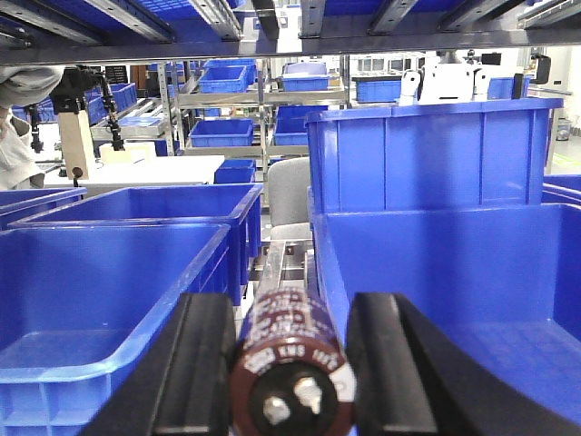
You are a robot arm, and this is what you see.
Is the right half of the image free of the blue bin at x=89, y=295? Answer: Yes.
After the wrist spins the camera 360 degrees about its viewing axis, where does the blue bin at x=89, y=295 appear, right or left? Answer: Left.
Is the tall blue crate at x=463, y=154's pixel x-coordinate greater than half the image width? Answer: Yes.
